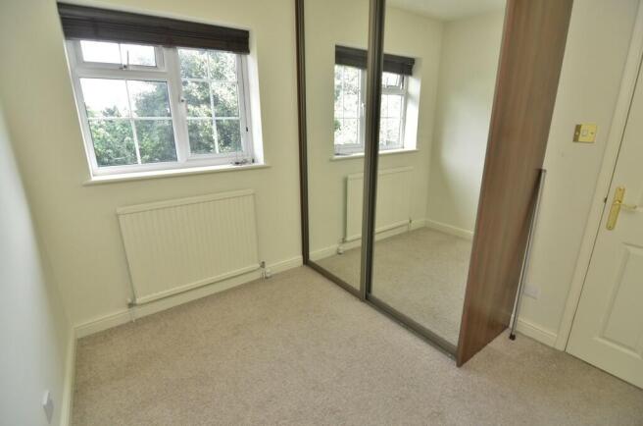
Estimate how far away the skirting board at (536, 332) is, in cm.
189.6
